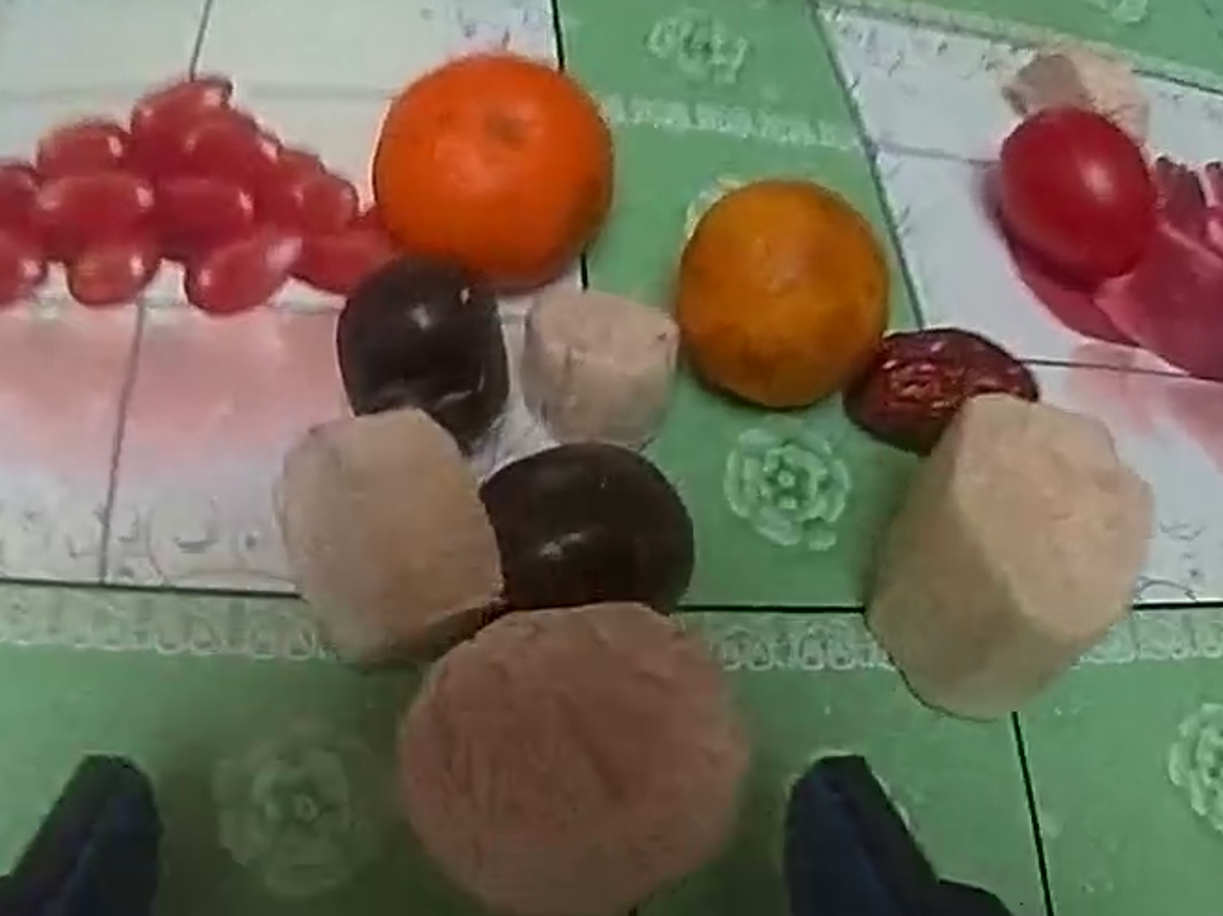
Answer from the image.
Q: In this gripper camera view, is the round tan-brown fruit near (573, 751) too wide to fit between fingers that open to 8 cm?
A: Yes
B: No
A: B
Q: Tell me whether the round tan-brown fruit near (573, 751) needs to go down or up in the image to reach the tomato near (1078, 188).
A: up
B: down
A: A
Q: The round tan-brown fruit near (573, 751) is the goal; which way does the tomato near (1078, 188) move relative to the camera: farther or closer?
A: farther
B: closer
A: B
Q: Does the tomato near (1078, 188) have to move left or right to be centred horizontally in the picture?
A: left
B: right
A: A
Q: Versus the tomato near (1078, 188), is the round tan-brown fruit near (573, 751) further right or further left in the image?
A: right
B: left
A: B
